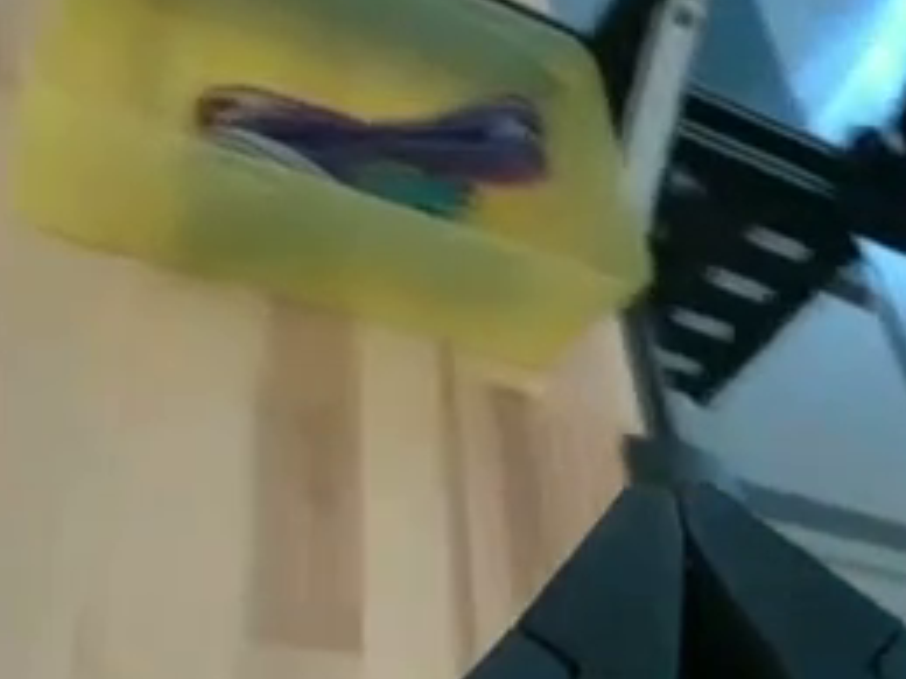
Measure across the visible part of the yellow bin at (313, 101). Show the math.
Actual span ≈ 26.4 cm
Edge pixels: (46, 27), (616, 185)
Apparent span = √((616 - 46)² + (185 - 27)²) = 591 px
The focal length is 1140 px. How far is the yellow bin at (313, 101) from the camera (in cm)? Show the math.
Depth = focal length × actual span / apparent span = 1140 × 26.4 / 591 = 50.9 cm
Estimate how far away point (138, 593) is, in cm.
34.8
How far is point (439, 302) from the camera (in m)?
0.475
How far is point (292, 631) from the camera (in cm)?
36.8
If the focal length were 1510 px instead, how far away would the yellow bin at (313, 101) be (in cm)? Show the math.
Depth = focal length × actual span / apparent span = 1510 × 26.4 / 591 = 67.5 cm
